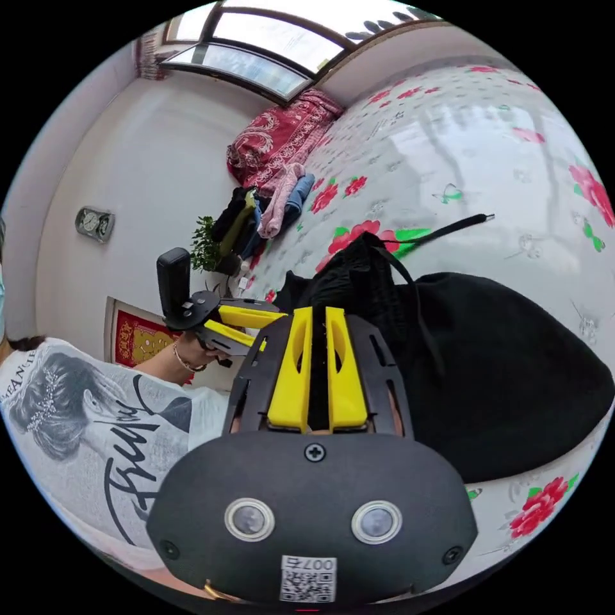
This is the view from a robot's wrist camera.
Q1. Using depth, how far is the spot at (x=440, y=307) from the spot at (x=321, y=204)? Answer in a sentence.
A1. Measured in 3D, the distance from the spot at (x=440, y=307) to the spot at (x=321, y=204) is 0.617 m.

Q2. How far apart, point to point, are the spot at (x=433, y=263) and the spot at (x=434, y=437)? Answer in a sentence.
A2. The Euclidean distance from the spot at (x=433, y=263) to the spot at (x=434, y=437) measures 0.240 m.

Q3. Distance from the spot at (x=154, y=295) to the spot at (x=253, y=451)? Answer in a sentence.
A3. From the spot at (x=253, y=451) to the spot at (x=154, y=295) it is 2.175 m.

